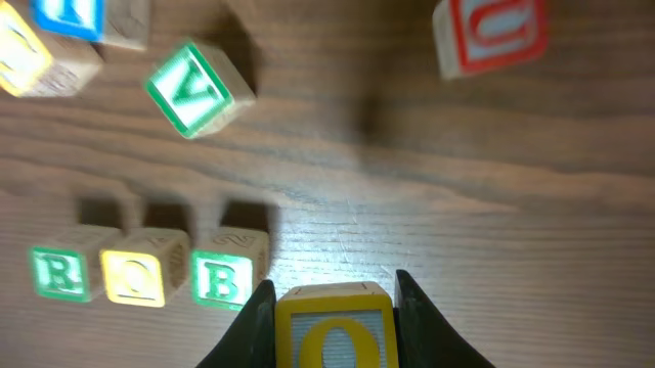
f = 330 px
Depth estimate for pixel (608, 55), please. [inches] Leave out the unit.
5.6
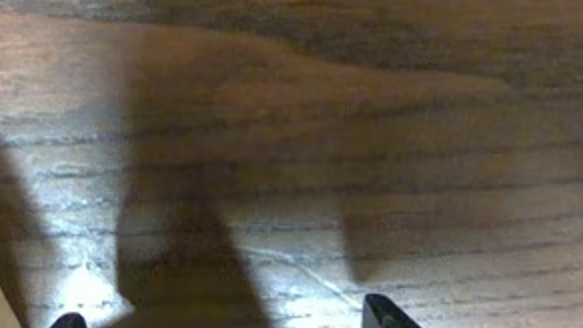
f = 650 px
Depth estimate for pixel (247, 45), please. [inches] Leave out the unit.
3.9
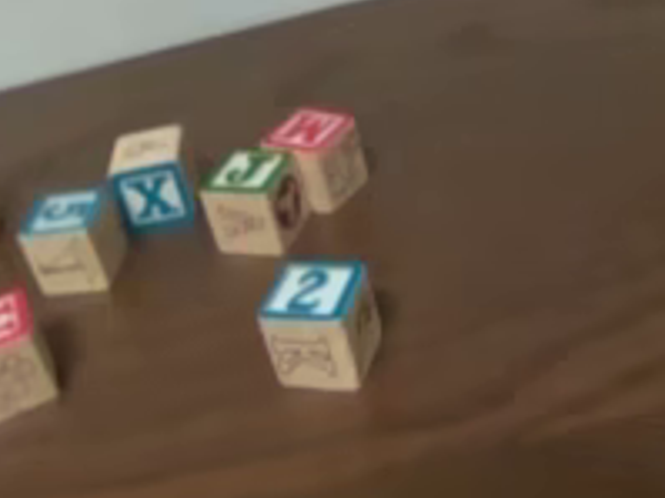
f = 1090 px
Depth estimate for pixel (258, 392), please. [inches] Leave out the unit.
14.5
